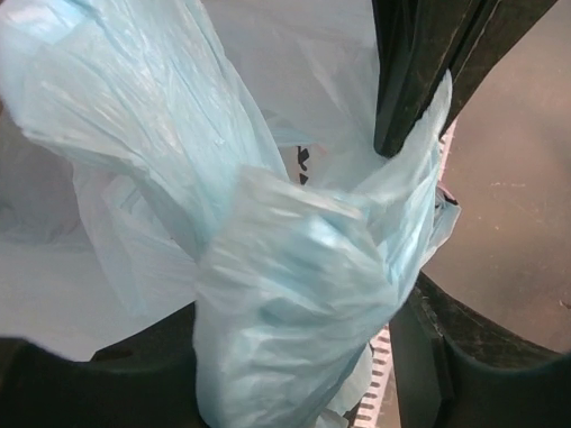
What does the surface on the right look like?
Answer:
It is a plain, smooth brownish-grey surface with a few small marks.
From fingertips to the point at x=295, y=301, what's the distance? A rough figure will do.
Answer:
roughly 3 inches
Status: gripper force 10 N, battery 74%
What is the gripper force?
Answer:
The gripper force is 10 N.
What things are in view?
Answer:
A crumpled plastic bag, black gripper parts, and a strip of a pale slotted edge are in view.
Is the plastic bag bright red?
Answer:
No, the plastic bag is pale blue.
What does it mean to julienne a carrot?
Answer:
Cut it into thin matchsticks.
